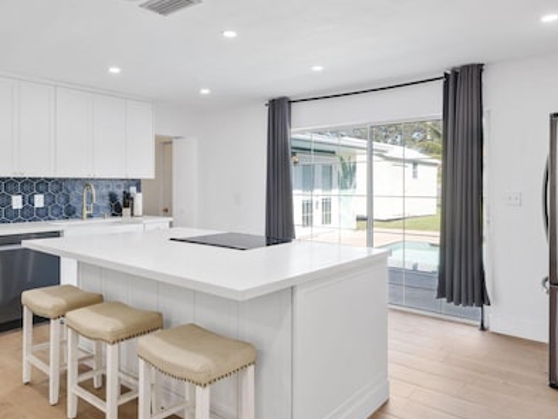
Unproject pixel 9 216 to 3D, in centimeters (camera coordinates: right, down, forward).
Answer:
(-281, 7, 450)

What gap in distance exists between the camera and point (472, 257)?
13.3 feet

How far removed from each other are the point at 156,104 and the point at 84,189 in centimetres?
149

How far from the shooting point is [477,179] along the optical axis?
400cm

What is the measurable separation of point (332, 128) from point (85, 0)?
322 centimetres

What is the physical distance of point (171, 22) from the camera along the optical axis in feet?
9.29

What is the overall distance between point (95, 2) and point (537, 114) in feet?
11.5

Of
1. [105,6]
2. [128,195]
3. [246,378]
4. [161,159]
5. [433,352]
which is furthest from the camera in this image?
[161,159]

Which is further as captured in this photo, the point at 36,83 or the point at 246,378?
the point at 36,83

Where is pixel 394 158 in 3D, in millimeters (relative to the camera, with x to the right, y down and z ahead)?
(1213, -551, 4739)

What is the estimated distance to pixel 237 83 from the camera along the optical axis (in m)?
4.62

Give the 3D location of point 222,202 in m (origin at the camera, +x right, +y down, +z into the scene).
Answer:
(-0.81, -0.11, 6.21)

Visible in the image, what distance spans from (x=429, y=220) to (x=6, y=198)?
14.3ft

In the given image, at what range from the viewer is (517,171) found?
3.91m

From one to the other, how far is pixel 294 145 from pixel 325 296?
3.54 meters

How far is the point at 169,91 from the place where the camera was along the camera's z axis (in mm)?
4988

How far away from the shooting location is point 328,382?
2.27 m

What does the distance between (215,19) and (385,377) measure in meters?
2.49

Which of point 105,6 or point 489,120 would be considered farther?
point 489,120

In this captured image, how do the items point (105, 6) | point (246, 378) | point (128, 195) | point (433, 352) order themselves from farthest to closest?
point (128, 195)
point (433, 352)
point (105, 6)
point (246, 378)

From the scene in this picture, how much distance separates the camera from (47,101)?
4.34 metres

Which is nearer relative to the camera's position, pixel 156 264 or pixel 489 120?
pixel 156 264

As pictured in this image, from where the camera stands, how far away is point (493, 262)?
4.08 metres
